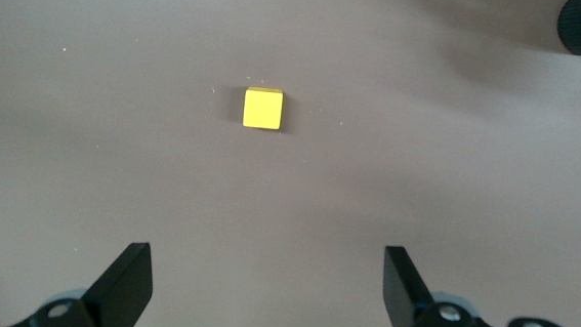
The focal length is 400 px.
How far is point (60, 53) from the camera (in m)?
0.565
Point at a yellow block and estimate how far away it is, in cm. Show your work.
Pixel: (264, 101)
Edges: (261, 127), (264, 88)
Apparent size = √((264 - 261)² + (127 - 88)²) = 39 px
Real size ≈ 5.3 cm
Depth = focal length · real size / apparent size = 400 · 5.3 / 39 = 54.4 cm
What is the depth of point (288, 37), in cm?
56.8
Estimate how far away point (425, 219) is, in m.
0.616
